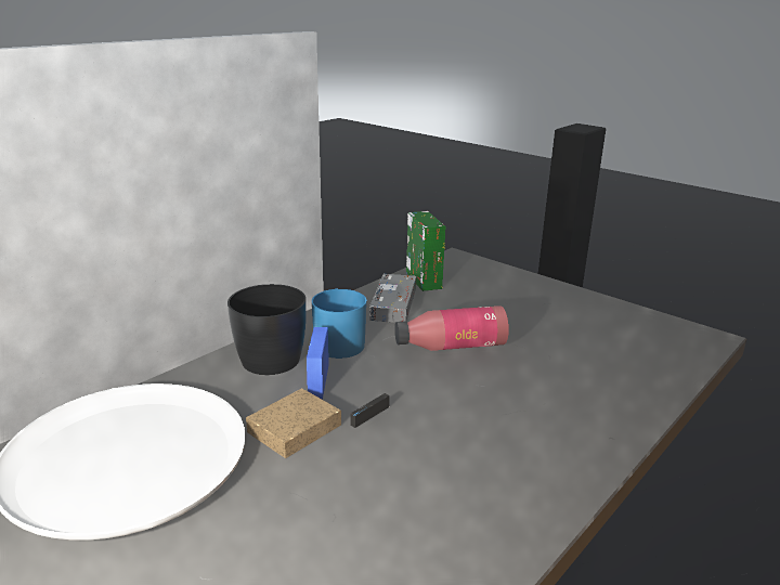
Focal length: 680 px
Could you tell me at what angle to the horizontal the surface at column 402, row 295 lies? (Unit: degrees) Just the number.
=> 0
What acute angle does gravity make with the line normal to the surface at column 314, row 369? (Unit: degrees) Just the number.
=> 90
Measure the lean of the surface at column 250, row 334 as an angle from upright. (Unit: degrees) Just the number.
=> 4
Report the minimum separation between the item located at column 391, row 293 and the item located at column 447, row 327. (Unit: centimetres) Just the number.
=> 5.0
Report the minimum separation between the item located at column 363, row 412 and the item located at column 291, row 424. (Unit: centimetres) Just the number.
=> 1.0
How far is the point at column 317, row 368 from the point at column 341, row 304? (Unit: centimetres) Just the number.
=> 16.1
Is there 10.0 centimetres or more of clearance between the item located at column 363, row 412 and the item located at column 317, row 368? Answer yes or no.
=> No
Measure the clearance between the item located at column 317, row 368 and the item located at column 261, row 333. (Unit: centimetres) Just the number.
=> 1.3
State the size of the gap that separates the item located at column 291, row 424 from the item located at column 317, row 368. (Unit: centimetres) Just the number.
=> 0.9
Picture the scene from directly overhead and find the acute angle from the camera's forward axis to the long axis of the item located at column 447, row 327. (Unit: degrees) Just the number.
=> 79
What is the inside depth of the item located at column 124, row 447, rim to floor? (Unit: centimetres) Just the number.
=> 1.5
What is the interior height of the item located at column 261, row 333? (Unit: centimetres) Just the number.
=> 7.6
